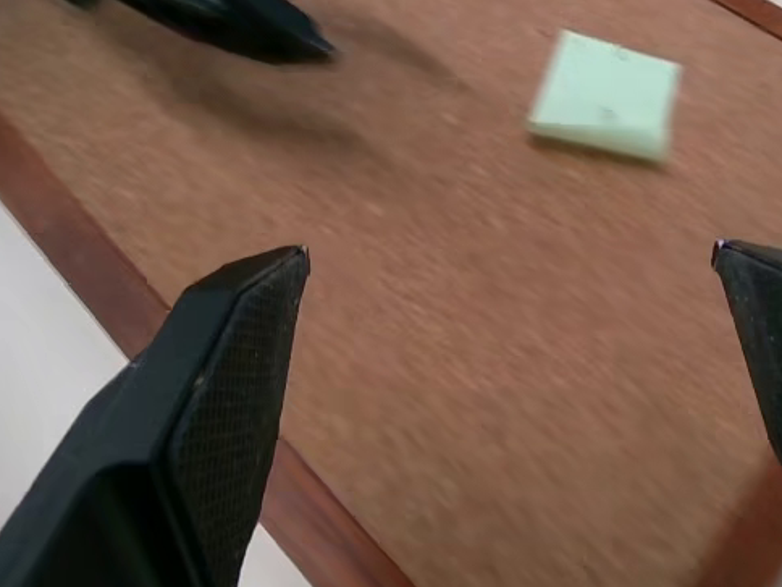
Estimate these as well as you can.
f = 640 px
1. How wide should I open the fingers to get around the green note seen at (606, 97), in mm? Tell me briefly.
The physical width of the green note seen at (606, 97) comes out to 52 millimetres.
